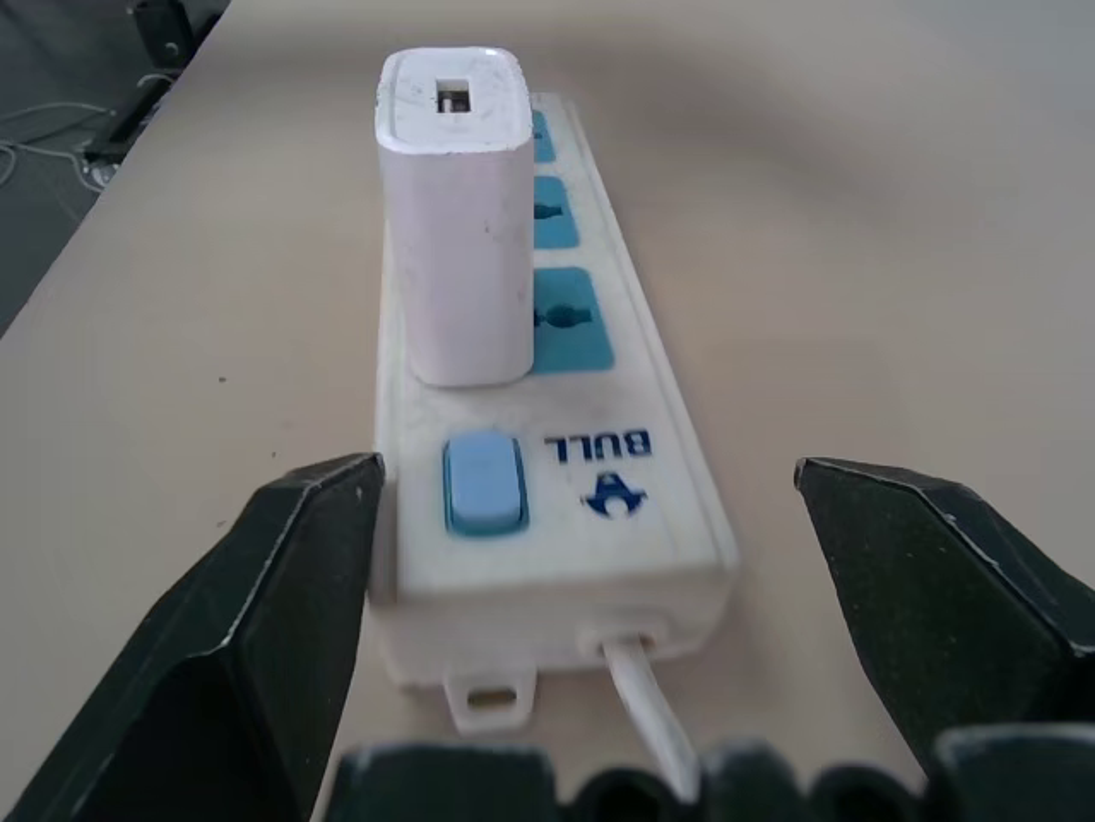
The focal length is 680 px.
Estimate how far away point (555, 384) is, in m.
0.13
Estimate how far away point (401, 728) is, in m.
0.12
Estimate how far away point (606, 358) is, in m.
0.14
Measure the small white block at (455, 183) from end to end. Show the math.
Actual size ≈ 5.9 cm
Opposite edges: (450, 49), (464, 386)
Size in pixels = √((464 − 450)² + (386 − 49)²) = 337 px
